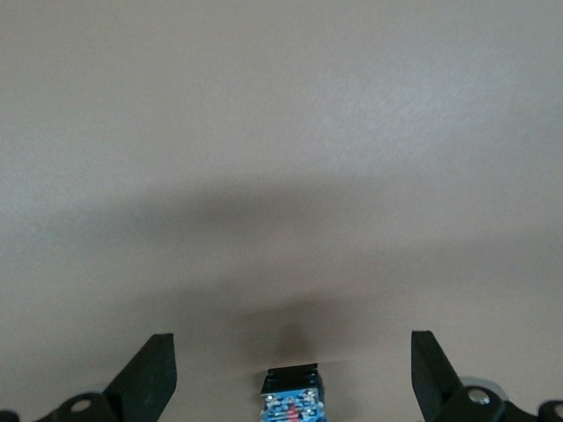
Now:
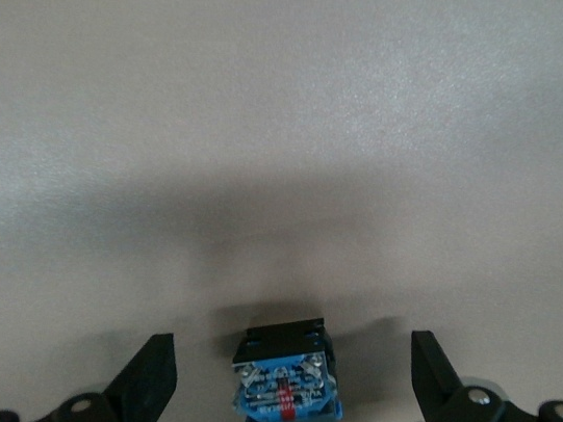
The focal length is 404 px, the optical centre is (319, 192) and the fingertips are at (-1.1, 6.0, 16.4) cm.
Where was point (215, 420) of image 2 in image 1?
out of view
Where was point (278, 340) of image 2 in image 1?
[289, 378]
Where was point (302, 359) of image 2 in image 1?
[303, 391]
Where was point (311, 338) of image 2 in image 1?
[309, 378]
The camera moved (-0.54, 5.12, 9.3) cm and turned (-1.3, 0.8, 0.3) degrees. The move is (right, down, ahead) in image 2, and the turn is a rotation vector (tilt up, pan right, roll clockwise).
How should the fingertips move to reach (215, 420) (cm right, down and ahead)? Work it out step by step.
In image 1: out of view, so can't triangulate
Depth ≈ 16.8 cm
Right of the camera = (x - centre x) * depth / focal length = (215 - 319) * 16.8 / 404 = -4.3 cm
Down from the camera = (y - centre y) * depth / focal length = (420 - 192) * 16.8 / 404 = 9.5 cm
From the fingertips = (right, down, depth) - fingertips = (-4.3, 9.5, 16.8) - (-1.1, 6.0, 16.4) = (-3.2, 3.5, 0.4) cm
Would closing now pinch that exact spot? no
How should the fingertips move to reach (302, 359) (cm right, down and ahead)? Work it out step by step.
In image 1: (303, 391)
Lens distortion: small, but the parallax is too slight for a reliable depth
Depth ≈ 13.9 cm
Right of the camera = (x - centre x) * depth / focal length = (302 - 319) * 13.9 / 404 = -0.6 cm
Down from the camera = (y - centre y) * depth / focal length = (359 - 192) * 13.9 / 404 = 5.7 cm
From the fingertips = (right, down, depth) - fingertips = (-0.6, 5.7, 13.9) - (-1.1, 6.0, 16.4) = (0.5, -0.3, -2.5) cm
Would closing now pinch that exact spot? yes
